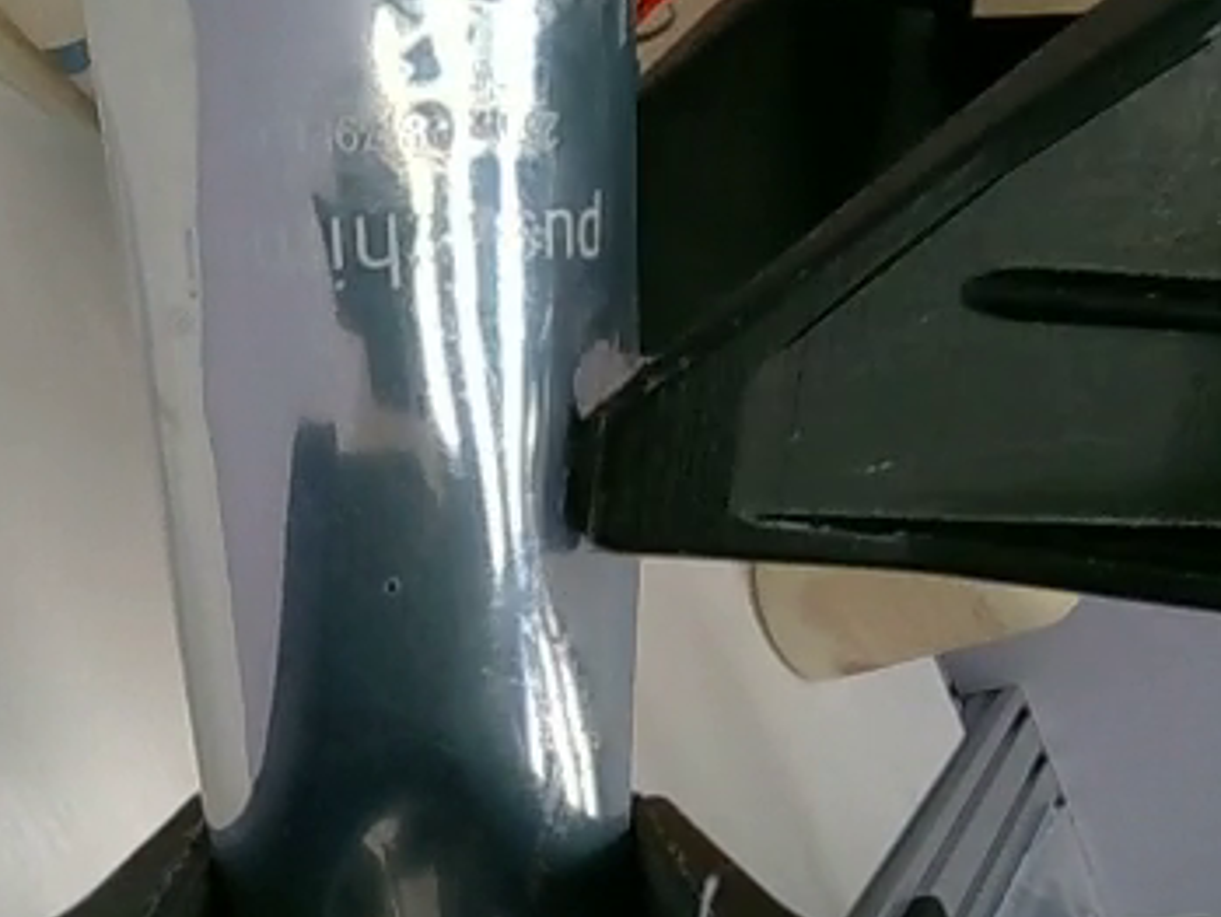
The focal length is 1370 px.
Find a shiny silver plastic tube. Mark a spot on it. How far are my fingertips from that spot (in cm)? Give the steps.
Where the fingertips would meet: pixel (442, 837), depth ≈ 14.9 cm
Shiny silver plastic tube: pixel (358, 15), depth ≈ 10.1 cm
Forward = object depth − fingertip depth = 10.1 − 14.9 = -4.8 cm
Right of the fingertips ≈ -0.6 cm
Down from the fingertips ≈ -6.7 cm
Distance = √(forward² + right² + down²) = √((-4.8)² + (-0.6)² + (-6.7)²) = 8.3 cm
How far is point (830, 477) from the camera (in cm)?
11.3
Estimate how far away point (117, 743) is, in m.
0.334
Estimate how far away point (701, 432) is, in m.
0.112
